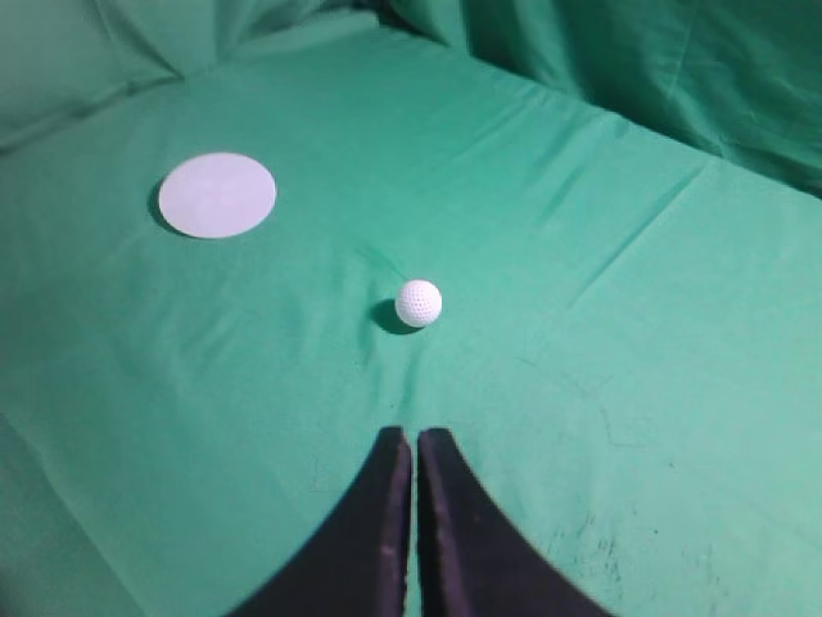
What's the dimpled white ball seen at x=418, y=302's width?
~1.5 in

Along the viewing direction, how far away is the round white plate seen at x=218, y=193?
~26.5 in

